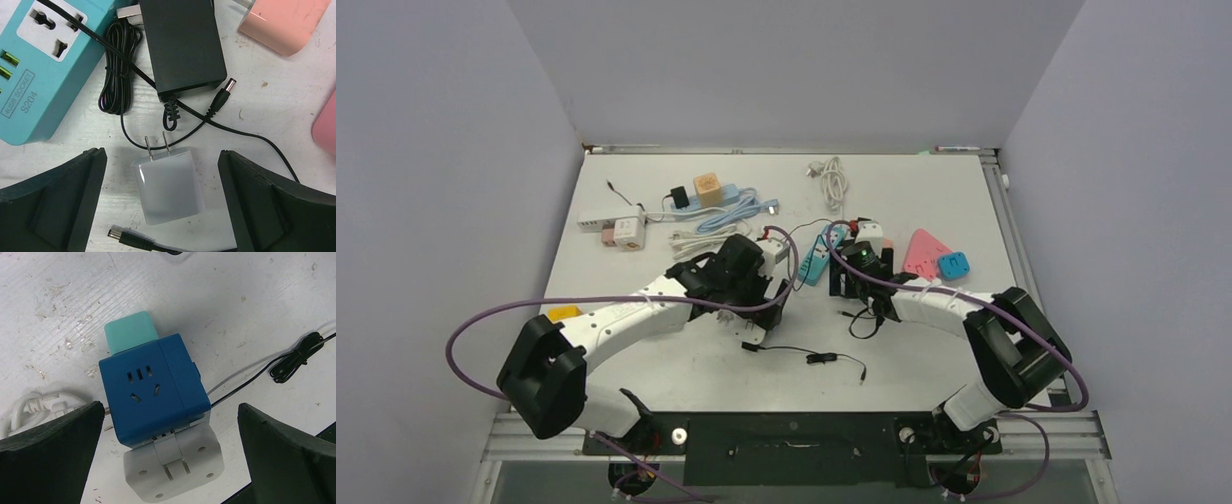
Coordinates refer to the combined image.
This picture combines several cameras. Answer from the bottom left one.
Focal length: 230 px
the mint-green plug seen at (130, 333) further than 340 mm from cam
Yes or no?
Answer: No
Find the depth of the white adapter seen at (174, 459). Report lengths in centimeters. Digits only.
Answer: 14.4
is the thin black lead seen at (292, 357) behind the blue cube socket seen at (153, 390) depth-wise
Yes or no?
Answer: Yes
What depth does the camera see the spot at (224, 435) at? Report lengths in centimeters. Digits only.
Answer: 25.7
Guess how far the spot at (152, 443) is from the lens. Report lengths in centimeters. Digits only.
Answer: 14.5
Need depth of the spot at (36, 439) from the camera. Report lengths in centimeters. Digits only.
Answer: 8.8
